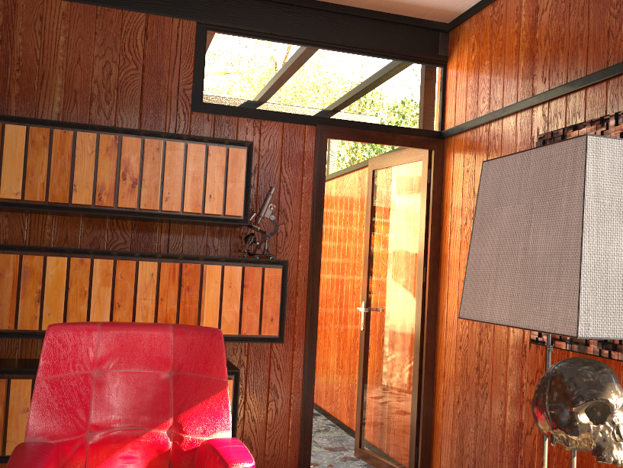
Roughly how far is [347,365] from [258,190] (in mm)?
2049

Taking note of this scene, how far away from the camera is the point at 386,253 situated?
4141mm

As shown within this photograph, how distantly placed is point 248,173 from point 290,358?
0.99 m

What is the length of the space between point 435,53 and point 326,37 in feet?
2.10

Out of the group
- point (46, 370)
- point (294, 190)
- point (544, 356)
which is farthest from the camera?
point (294, 190)

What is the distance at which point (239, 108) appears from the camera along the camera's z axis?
3.46 m

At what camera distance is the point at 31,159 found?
2861 mm

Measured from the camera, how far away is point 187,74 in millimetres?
3377

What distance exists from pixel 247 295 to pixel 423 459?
4.65 ft

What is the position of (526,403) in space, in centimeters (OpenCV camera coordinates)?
(92, 72, 287)

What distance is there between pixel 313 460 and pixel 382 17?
2626mm

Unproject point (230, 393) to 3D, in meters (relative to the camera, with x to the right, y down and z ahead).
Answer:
(-0.37, 0.72, 3.06)

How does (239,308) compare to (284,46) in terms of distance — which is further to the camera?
(284,46)

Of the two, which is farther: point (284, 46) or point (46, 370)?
point (284, 46)

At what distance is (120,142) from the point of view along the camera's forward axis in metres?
3.00

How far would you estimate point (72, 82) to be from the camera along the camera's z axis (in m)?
3.22

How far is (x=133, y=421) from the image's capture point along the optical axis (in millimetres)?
2200

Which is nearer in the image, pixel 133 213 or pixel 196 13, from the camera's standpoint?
pixel 133 213

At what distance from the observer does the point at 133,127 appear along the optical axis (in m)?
3.29

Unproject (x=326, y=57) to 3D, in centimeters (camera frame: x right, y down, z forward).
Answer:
(8, -94, 361)

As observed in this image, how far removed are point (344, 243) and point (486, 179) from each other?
4131 millimetres

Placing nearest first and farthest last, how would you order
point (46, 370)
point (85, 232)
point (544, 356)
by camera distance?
point (46, 370) < point (544, 356) < point (85, 232)

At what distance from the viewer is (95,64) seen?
3255 millimetres
